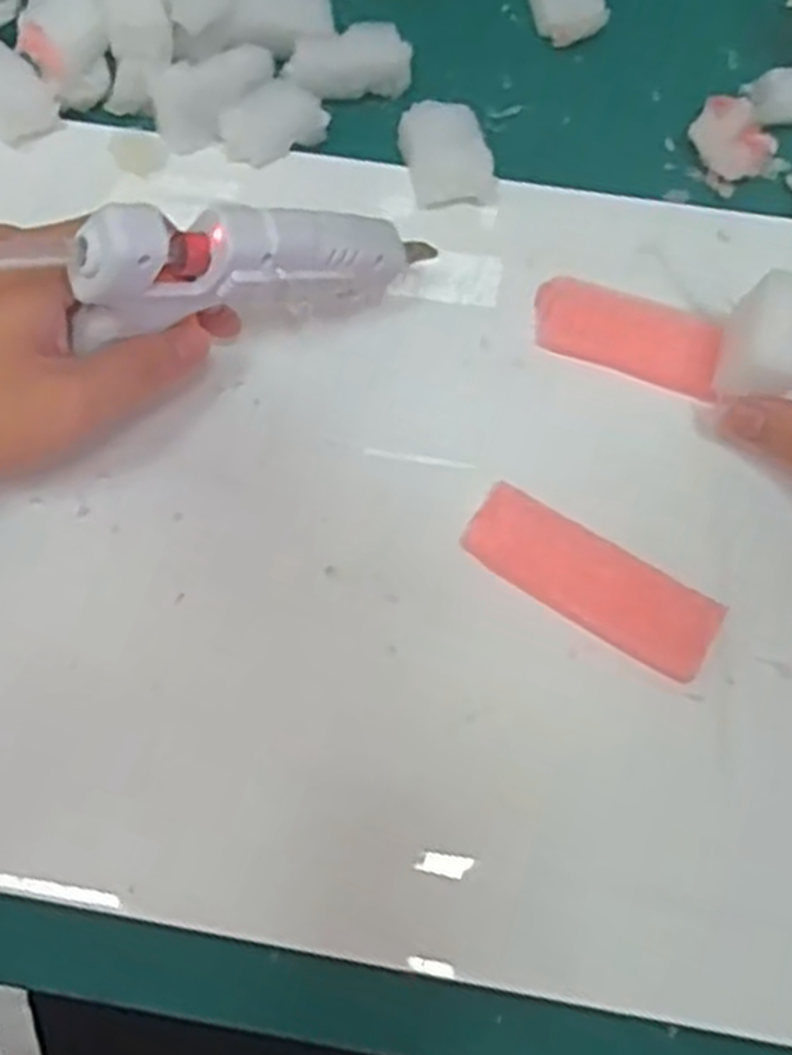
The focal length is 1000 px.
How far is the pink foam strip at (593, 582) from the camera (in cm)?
35.7
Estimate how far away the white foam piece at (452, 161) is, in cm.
42.3
